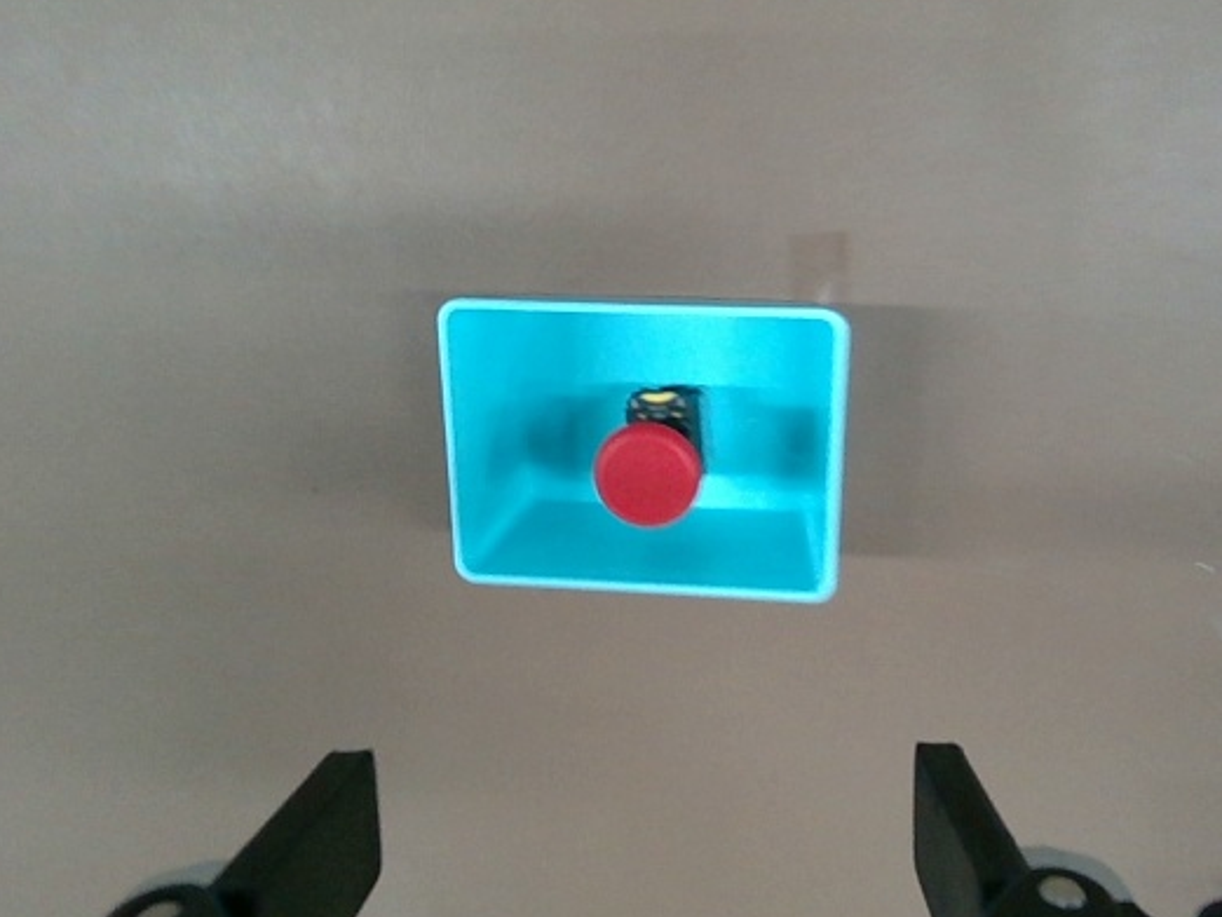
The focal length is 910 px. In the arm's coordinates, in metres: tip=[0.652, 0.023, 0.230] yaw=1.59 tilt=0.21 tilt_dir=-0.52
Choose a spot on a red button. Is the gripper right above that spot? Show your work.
Red button: pixel (650, 474)
Where the gripper would land: (745, 420)
Gap right in the picture: about -0.028 m
Gap up in the picture: about 0.002 m
Picture right, in the arm's axes = (cos(yaw), sin(yaw)) = (cos(1.59), sin(1.59)) = (-0.019, 1.000)
Picture up, in the arm's axes = (-sin(yaw), cos(yaw)) = (-1.000, -0.019)
Move = gap right * picture right + gap up * picture up = -0.028 * (-0.019, 1.000) + 0.002 * (-1.000, -0.019) = (-0.001, -0.028) m
New position = tip + move = (0.652, 0.023) + (-0.001, -0.028) = (0.651, -0.005) m
Distance to move = sqrt((-0.001)^2 + (-0.028)^2) = 0.028 m
Lined up (within 0.02 m)? 0.028 >= 0.02, so no
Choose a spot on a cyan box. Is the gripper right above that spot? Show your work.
Cyan box: pixel (491, 442)
Where the gripper would land: (745, 420)
Gap right in the picture: about -0.099 m
Gap up in the picture: about 0.002 m
Picture right, in the arm's axes = (cos(yaw), sin(yaw)) = (cos(1.59), sin(1.59)) = (-0.019, 1.000)
Picture up, in the arm's axes = (-sin(yaw), cos(yaw)) = (-1.000, -0.019)
Move = gap right * picture right + gap up * picture up = -0.099 * (-0.019, 1.000) + 0.002 * (-1.000, -0.019) = (0.000, -0.099) m
New position = tip + move = (0.652, 0.023) + (0.000, -0.099) = (0.652, -0.076) m
Distance to move = sqrt(0.000^2 + (-0.099)^2) = 0.099 m
Lined up (within 0.02 m)? 0.099 >= 0.02, so no
